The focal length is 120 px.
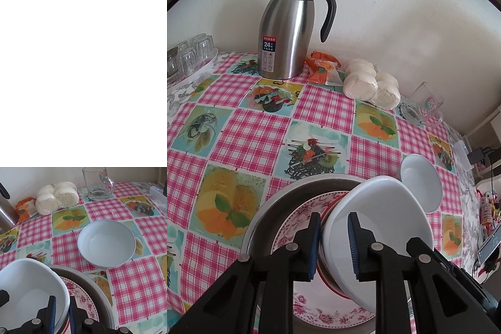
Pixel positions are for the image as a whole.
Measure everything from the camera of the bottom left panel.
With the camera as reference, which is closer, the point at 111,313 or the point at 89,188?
the point at 111,313

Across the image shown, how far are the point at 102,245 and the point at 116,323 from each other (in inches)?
6.31

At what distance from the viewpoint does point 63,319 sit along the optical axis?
89 millimetres

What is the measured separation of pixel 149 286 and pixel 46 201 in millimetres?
366

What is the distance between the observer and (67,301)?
10.0 cm

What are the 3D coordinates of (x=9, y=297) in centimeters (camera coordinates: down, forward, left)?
(6.2, 12.2, 9.9)

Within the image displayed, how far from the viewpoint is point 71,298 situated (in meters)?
0.11

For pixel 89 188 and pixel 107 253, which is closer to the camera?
pixel 107 253

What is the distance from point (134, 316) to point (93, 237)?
0.18 metres

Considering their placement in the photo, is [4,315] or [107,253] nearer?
[4,315]

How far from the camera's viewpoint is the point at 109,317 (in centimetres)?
14.4

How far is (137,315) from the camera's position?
18.2 centimetres

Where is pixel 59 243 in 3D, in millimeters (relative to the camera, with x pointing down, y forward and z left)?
(-18, 304, 63)

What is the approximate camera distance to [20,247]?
0.33 meters

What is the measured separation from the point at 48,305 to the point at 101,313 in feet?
0.31

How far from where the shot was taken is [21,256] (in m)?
0.30

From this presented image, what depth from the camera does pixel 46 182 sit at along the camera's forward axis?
1.450 ft
